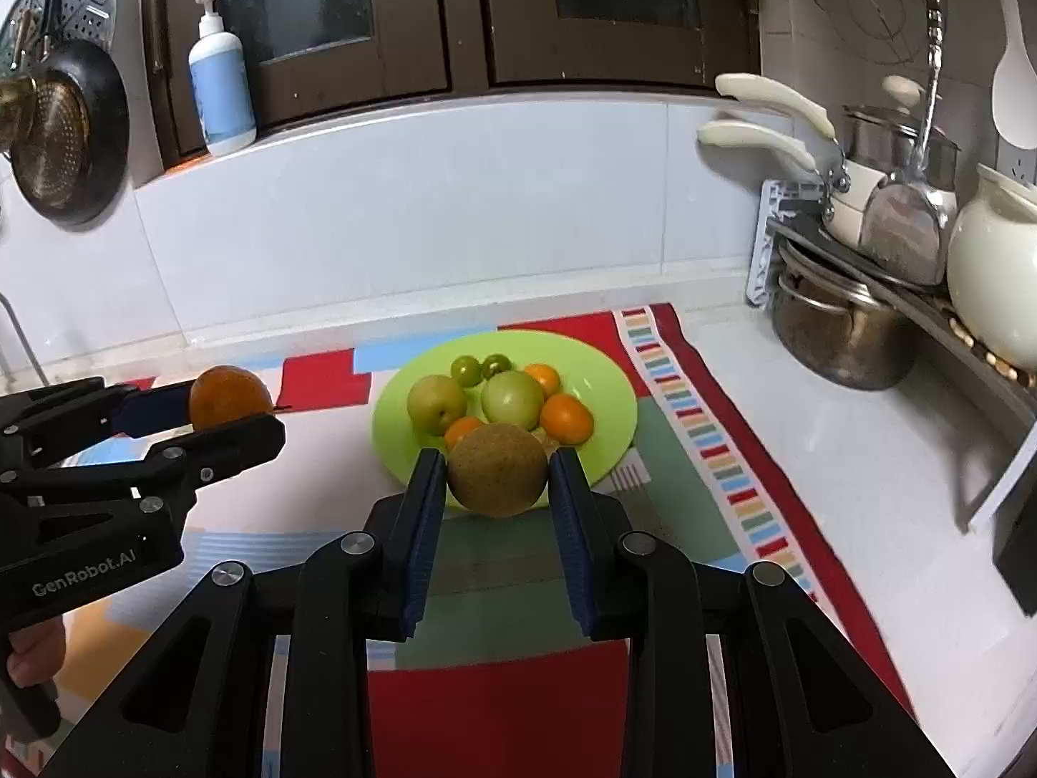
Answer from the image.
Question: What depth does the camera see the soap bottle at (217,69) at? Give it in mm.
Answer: 311 mm

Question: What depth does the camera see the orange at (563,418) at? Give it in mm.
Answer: 320 mm

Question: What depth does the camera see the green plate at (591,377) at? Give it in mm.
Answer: 391 mm

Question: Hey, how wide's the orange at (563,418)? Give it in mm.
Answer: 43 mm

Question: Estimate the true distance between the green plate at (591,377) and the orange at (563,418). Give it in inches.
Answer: 3.3 in

